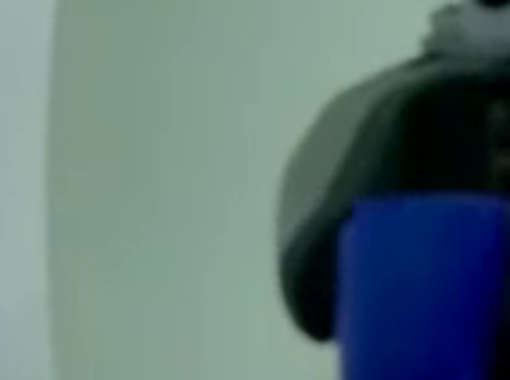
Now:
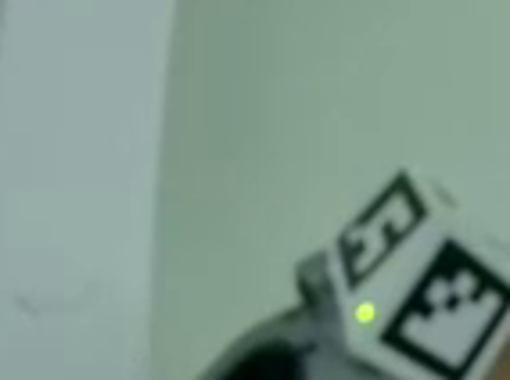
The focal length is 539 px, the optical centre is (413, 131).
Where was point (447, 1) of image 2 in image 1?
[367, 44]
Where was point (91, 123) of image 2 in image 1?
out of view
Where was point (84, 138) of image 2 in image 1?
out of view
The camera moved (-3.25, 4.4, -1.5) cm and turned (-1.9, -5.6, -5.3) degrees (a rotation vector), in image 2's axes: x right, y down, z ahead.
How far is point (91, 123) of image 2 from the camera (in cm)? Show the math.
Same point in image 1: out of view, so can't triangulate
Estimated depth ~ 25.5 cm
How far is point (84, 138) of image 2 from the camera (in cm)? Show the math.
Same point in image 1: out of view, so can't triangulate
Estimated depth ~ 25.2 cm
